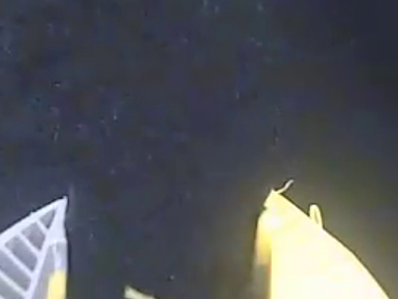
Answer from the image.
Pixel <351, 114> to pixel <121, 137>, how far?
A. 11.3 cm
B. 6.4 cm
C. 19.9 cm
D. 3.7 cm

A

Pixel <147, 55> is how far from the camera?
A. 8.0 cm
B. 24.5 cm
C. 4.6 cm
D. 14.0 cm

B

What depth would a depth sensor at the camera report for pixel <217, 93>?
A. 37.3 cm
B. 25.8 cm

B

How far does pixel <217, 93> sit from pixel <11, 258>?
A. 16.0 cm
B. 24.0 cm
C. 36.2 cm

A

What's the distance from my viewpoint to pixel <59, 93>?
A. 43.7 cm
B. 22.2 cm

B

